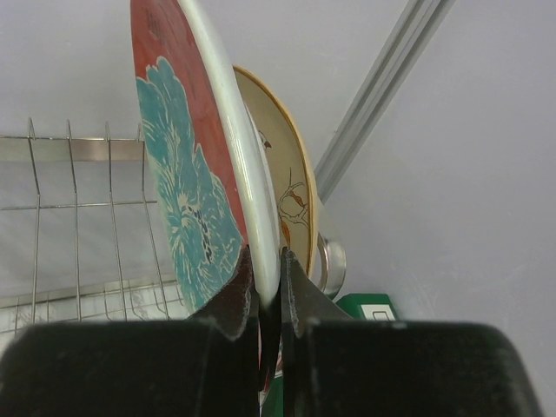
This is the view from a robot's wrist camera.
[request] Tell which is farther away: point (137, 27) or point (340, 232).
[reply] Point (340, 232)
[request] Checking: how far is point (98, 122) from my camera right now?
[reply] 13.2 inches
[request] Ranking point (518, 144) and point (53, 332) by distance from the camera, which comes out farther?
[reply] Point (518, 144)
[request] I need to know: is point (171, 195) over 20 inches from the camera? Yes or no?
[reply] No
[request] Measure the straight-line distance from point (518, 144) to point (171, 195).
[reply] 11.7 inches
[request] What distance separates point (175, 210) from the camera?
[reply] 9.1 inches
